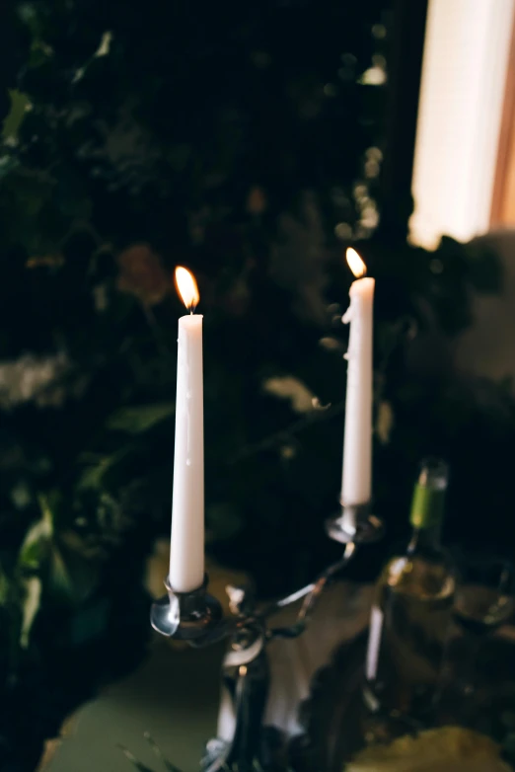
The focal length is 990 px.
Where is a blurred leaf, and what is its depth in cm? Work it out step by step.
Location: (30, 607)
Edge pixels: (24, 648), (35, 577)
Apparent size = √((35 − 24)² + (648 − 577)²) = 72 px
Real size ≈ 6.7 cm
Distance from the camera = focal length × real size ÷ apparent size = 990 × 6.7 ÷ 72 = 92.1 cm
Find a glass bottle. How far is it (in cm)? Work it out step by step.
Location: (411, 609)
Edge pixels: (394, 718), (437, 459)
Apparent size = √((437 − 394)² + (718 − 459)²) = 263 px
Real size ≈ 25.2 cm
Distance from the camera = focal length × real size ÷ apparent size = 990 × 25.2 ÷ 263 = 94.9 cm
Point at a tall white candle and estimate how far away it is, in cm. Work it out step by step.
Location: (189, 448)
Edge pixels: (186, 590), (189, 273)
Apparent size = √((189 − 186)² + (590 − 273)²) = 317 px
Real size ≈ 21.9 cm
Distance from the camera = focal length × real size ÷ apparent size = 990 × 21.9 ÷ 317 = 68.4 cm
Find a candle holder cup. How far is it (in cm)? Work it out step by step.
Location: (186, 613)
Edge pixels: (150, 618), (221, 609)
Apparent size = √((221 − 150)² + (618 − 609)²) = 72 px
Real size ≈ 5.1 cm
Distance from the camera = focal length × real size ÷ apparent size = 990 × 5.1 ÷ 72 = 70.1 cm
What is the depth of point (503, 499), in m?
1.203
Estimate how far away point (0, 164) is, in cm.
86.4
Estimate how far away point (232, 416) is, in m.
1.026
